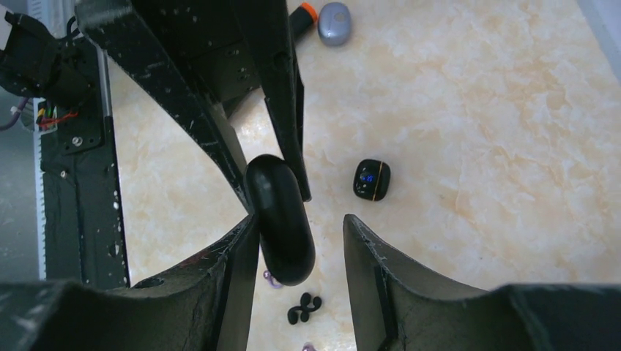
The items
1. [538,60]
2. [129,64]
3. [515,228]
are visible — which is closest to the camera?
[129,64]

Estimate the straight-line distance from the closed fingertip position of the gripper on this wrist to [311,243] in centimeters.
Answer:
1.9

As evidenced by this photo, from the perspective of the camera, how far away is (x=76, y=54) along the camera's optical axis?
0.51 metres

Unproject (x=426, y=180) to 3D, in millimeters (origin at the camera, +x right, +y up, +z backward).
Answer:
(152, -4, -415)

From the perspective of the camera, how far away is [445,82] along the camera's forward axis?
439mm

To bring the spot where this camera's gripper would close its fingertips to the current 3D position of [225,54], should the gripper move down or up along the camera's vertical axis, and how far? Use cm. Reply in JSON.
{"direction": "up", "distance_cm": 8.3}

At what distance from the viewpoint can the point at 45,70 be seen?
0.41 metres

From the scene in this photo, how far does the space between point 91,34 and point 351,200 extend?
34.8 centimetres

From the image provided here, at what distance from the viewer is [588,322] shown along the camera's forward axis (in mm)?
32

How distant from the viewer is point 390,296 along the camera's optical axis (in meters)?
0.07

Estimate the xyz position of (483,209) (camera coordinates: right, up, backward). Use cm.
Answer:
(21.9, -4.0, -39.9)

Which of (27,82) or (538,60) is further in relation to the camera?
(538,60)

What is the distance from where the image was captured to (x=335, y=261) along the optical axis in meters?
0.41

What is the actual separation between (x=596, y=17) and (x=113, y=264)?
0.75 m

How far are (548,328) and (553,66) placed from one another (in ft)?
1.73

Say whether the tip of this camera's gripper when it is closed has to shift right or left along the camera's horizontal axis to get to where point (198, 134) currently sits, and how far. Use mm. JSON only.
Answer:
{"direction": "left", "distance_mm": 49}

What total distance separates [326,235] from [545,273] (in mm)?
268

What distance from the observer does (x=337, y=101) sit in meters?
0.45

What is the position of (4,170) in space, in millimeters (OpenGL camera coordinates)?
(-481, 12, -492)

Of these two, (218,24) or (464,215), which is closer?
(218,24)

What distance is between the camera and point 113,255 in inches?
17.45

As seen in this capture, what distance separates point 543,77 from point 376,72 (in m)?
0.22

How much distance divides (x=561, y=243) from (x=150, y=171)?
0.56 m

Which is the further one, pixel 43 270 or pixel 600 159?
pixel 43 270

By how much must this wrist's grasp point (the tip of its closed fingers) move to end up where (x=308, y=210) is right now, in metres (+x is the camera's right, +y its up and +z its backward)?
(0.001, -0.024, -0.277)

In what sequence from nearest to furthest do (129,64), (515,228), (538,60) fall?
(129,64) < (515,228) < (538,60)

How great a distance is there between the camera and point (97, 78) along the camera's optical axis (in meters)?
0.50
